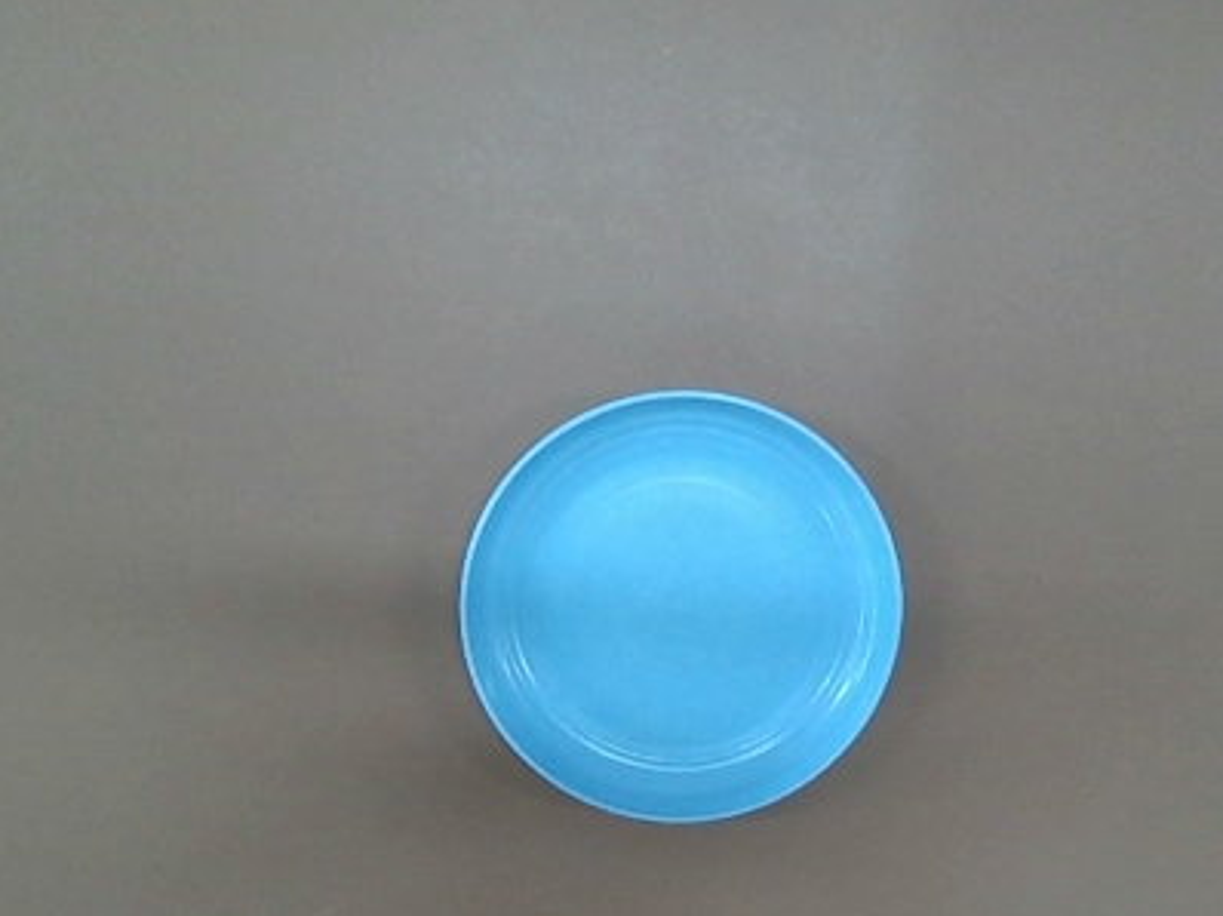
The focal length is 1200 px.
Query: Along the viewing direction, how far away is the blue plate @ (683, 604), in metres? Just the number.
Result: 0.551
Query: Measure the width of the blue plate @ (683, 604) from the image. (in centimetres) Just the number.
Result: 19.6
